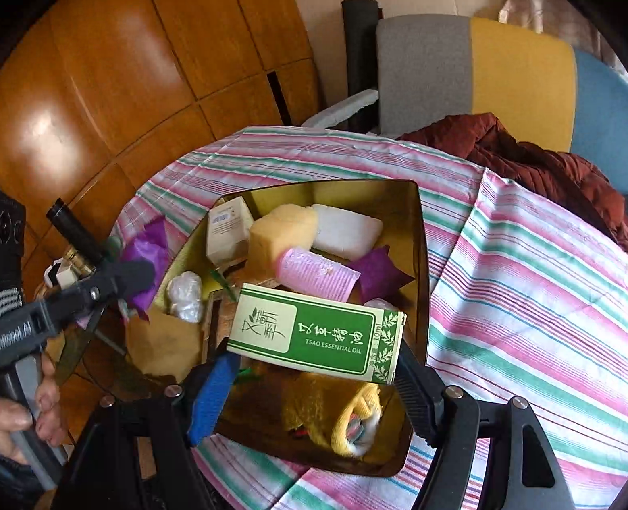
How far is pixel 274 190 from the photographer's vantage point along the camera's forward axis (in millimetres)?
328

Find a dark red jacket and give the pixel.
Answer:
(535, 162)

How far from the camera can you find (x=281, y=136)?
602mm

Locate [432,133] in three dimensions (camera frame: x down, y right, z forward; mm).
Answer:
(-277, 262, 462)

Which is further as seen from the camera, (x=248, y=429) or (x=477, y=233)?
(x=477, y=233)

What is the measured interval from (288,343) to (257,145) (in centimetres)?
62.0

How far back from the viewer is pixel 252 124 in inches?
40.11

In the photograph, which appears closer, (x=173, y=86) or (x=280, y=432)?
(x=280, y=432)

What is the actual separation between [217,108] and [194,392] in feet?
3.58

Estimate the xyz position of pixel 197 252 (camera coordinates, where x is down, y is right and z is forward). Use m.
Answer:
(-0.006, -0.158, 0.313)

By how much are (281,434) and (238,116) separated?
113.9 centimetres

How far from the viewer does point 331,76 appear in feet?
3.81

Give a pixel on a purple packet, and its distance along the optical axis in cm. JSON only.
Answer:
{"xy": [377, 270], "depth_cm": 21.4}

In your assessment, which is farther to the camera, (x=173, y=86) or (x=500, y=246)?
(x=173, y=86)

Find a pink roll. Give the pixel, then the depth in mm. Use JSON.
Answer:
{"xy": [317, 270], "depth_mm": 199}

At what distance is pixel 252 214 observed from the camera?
364 millimetres

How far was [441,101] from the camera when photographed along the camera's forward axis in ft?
2.24

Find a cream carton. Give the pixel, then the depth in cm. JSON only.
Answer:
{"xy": [227, 230], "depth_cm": 28.3}

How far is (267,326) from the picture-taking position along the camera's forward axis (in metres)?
0.09

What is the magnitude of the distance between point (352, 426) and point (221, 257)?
0.724 feet

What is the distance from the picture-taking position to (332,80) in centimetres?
118.3
